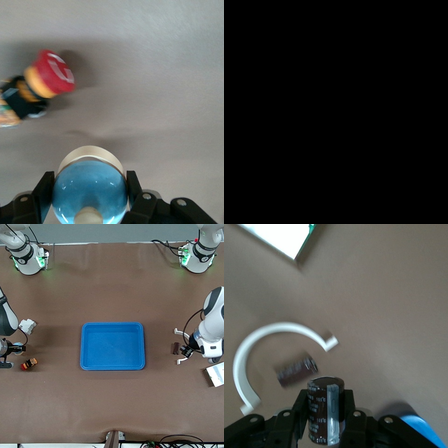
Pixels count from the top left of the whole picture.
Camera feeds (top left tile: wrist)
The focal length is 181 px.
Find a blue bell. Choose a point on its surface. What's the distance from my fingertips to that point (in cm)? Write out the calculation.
Where the fingertips would meet: at (89, 178), depth ≈ 16.4 cm
Blue bell: at (89, 189), depth ≈ 12.2 cm
Ahead = object depth - fingertip depth = 12.2 - 16.4 = -4.2 cm
Right of the fingertips ≈ 0.3 cm
Down from the fingertips ≈ -0.8 cm
Total distance = √(ahead² + right² + down²) = √((-4.2)² + 0.3² + (-0.8)²) = 4.3 cm
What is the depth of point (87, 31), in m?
0.154
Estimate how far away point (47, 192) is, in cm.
13.3
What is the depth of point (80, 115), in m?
0.182
